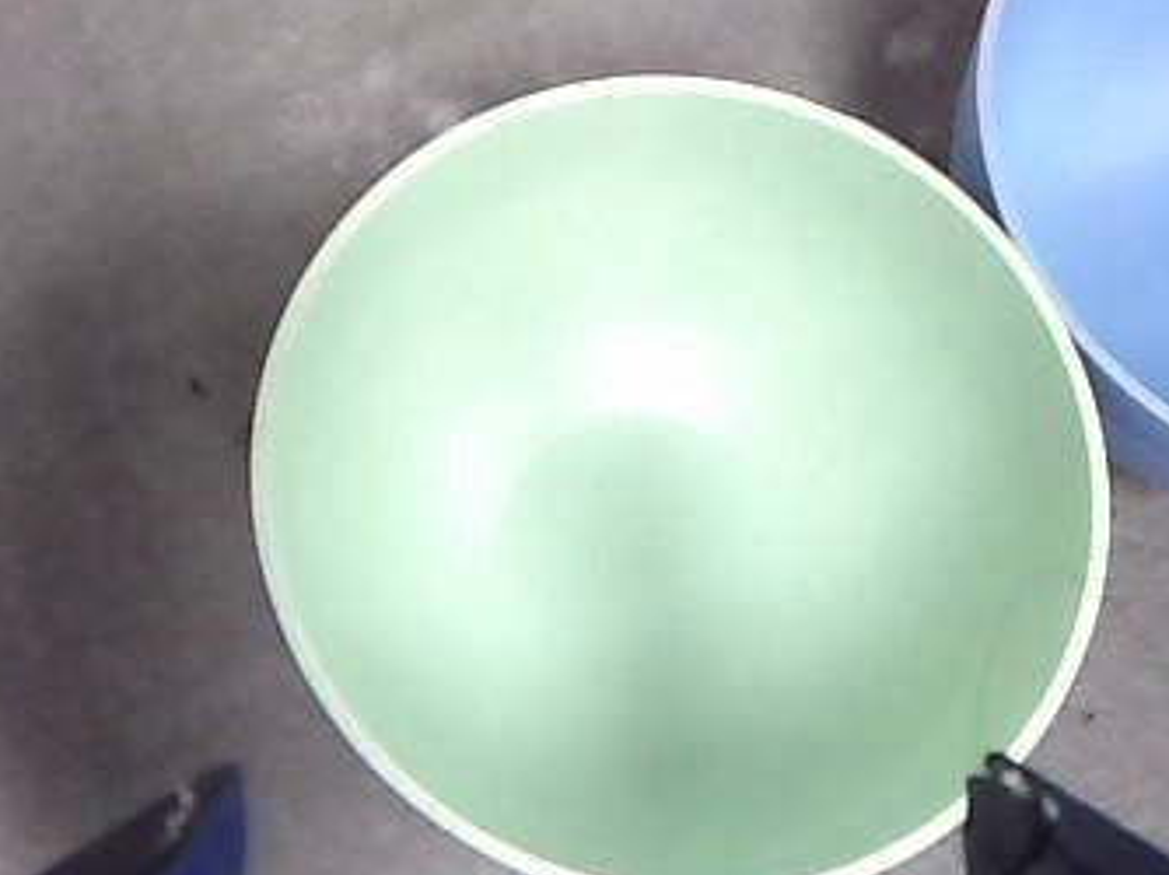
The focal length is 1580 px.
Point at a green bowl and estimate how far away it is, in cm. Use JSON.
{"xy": [680, 456], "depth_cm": 34.9}
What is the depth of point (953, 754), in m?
0.281
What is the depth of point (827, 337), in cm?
33.2
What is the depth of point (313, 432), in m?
0.286
